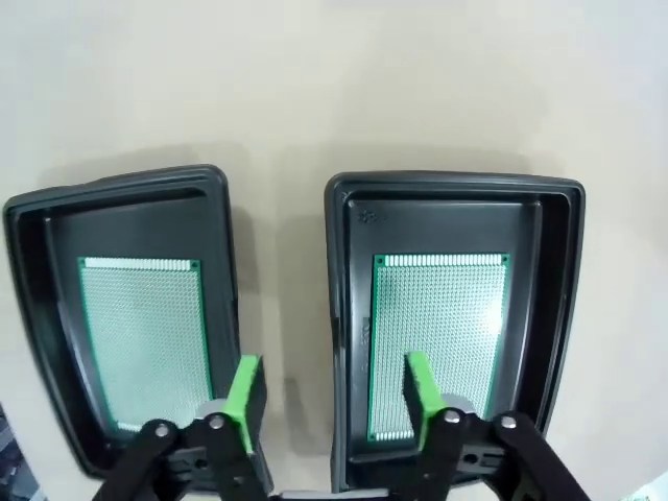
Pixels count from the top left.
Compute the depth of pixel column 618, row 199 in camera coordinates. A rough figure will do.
8 in
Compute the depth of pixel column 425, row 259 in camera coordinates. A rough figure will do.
8 in
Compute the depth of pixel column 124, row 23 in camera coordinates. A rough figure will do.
6 in
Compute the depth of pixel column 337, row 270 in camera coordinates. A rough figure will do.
6 in
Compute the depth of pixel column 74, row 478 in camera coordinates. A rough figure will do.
9 in
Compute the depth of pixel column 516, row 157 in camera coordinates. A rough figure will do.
8 in
